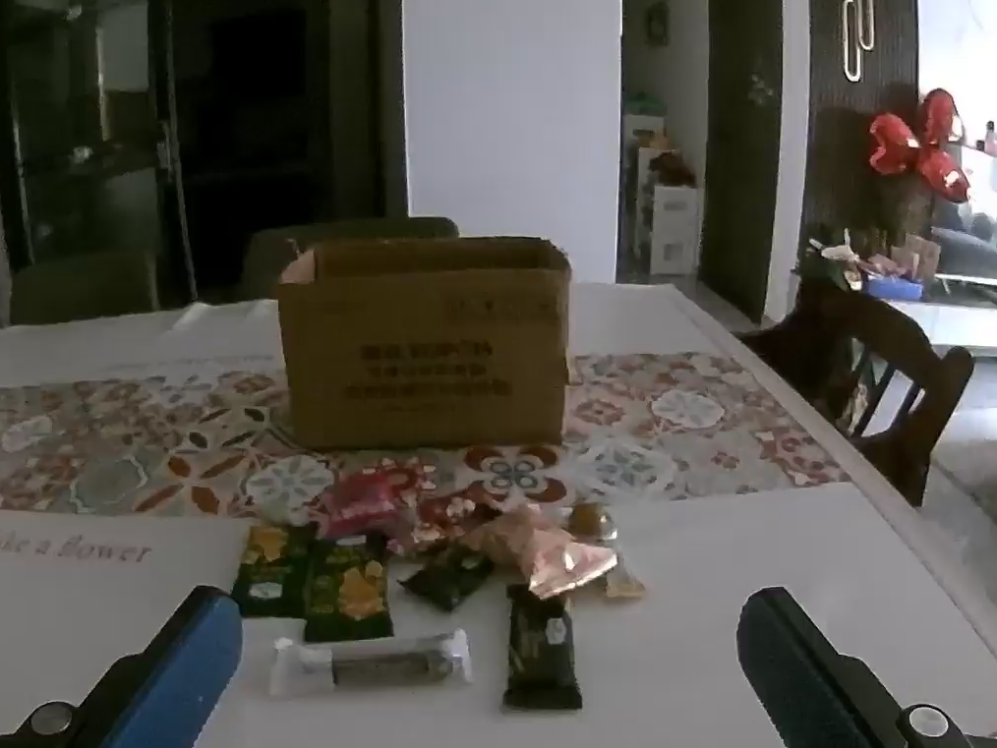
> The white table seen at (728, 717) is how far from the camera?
26.9 cm.
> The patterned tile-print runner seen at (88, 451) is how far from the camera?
51.5 cm.
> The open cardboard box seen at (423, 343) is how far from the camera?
47.0 cm.
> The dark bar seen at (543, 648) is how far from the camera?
31.1 cm.
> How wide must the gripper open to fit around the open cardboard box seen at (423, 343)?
22.9 cm.
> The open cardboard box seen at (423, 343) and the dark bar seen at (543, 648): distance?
25.4 cm.
